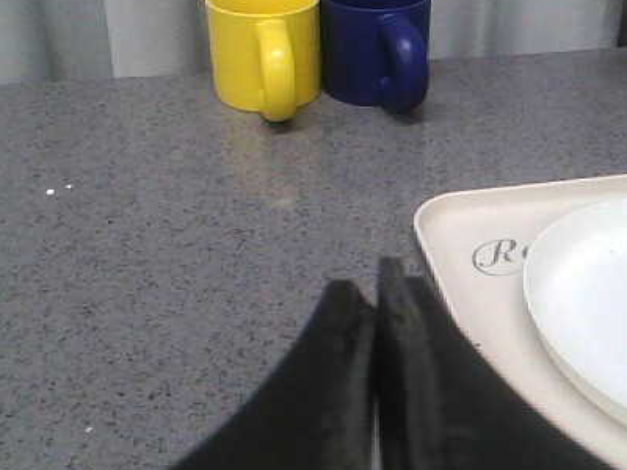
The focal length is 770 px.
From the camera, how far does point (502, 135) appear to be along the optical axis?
0.555m

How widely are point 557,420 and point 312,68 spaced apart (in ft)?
1.162

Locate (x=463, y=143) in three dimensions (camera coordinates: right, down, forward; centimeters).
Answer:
(10.9, -6.6, 54.8)

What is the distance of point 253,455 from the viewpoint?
0.242ft

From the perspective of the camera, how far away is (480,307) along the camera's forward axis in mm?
400

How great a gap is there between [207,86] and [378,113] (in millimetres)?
152

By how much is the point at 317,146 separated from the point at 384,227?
0.113 metres

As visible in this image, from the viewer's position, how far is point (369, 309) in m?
0.114

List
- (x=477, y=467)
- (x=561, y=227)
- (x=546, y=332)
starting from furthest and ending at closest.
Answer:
(x=561, y=227), (x=546, y=332), (x=477, y=467)

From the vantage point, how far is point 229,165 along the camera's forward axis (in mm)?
535

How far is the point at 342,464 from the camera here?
73 mm

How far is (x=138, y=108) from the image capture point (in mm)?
612

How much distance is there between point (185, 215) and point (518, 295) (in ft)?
0.679

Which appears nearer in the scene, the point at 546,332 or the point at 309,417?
the point at 309,417

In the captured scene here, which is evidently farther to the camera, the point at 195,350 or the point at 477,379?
the point at 195,350

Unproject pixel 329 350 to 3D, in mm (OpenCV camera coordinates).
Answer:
(2, 14, 98)

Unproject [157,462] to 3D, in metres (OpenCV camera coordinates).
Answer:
(-0.063, 0.092, 0.333)

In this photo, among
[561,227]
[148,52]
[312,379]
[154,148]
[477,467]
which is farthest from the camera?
[148,52]

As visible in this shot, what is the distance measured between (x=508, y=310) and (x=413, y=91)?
212 mm

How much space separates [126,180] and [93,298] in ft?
0.399

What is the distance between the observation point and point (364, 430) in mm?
93

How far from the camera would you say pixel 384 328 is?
0.364ft

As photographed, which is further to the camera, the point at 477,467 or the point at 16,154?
the point at 16,154
